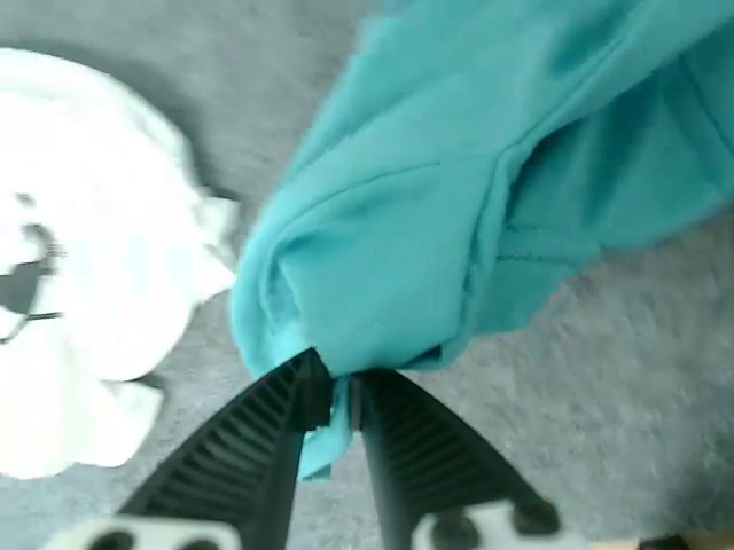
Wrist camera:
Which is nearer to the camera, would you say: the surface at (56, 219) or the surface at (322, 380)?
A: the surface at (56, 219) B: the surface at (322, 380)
B: the surface at (322, 380)
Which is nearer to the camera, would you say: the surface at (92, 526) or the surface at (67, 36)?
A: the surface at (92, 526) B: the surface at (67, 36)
A: the surface at (92, 526)
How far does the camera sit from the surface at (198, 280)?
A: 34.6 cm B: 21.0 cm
B: 21.0 cm
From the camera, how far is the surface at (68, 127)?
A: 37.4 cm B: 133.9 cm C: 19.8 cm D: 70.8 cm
C: 19.8 cm
